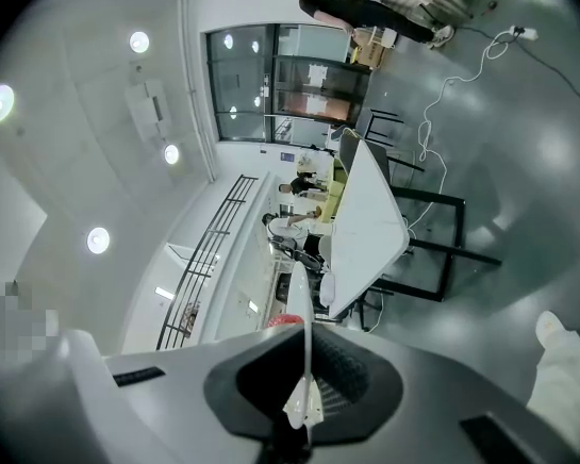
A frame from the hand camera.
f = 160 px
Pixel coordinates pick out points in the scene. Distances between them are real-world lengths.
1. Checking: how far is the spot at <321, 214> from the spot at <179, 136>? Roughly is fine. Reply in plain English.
Straight-line distance, the spot at <321, 214> to the spot at <179, 136>: 519 centimeters.
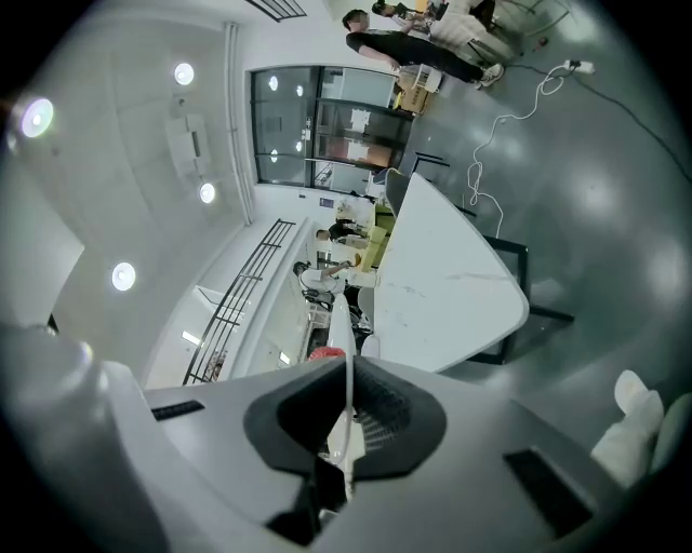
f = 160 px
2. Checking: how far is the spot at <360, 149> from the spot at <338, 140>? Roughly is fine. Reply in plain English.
Straight-line distance, the spot at <360, 149> to the spot at <338, 140>: 68 centimeters.
